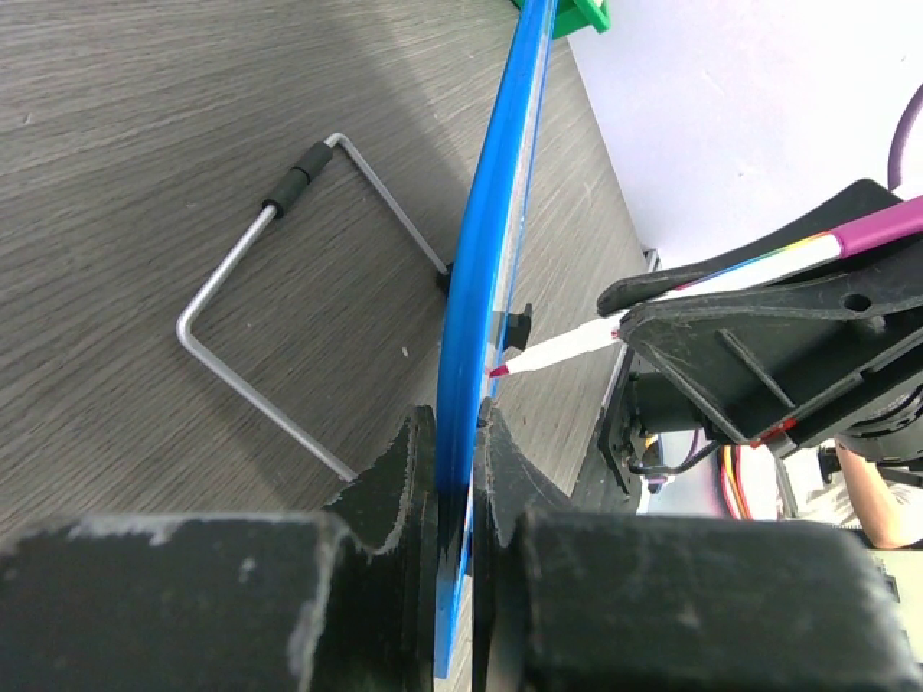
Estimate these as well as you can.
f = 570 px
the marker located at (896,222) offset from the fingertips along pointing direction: 7.8 cm.
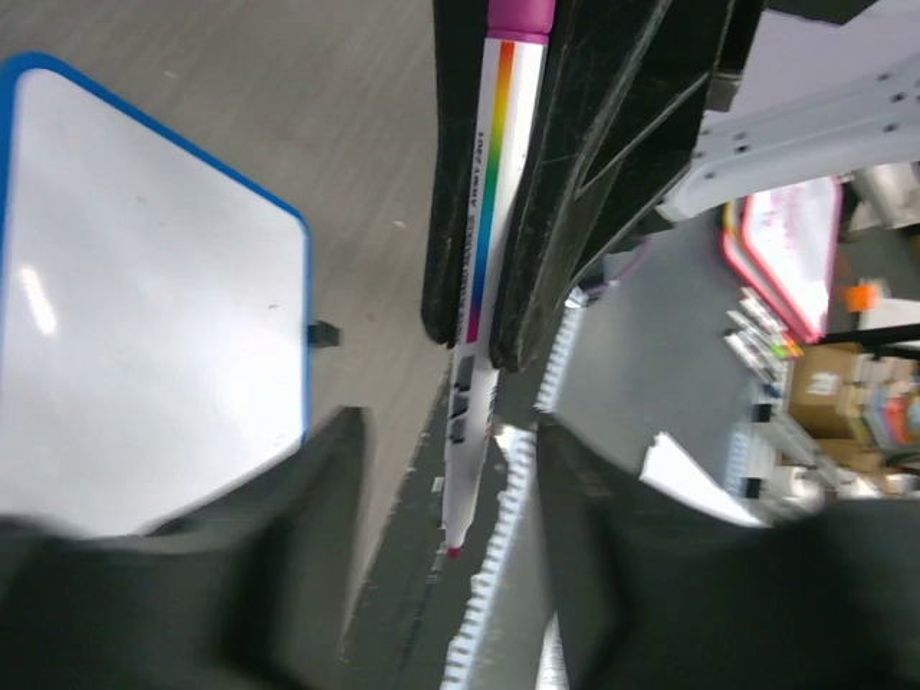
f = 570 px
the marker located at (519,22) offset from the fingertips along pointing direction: 2.5 cm.
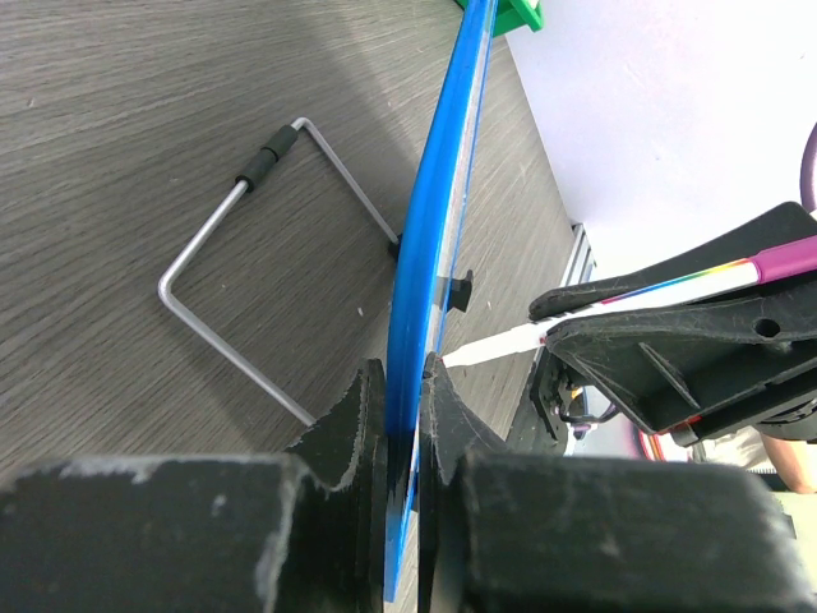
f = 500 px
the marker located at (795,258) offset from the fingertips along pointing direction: 5.3 cm.
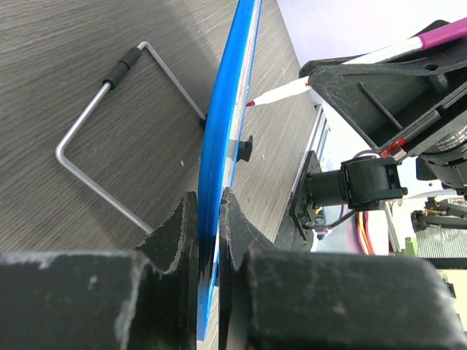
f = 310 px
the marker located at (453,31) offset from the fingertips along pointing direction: 12.4 cm.
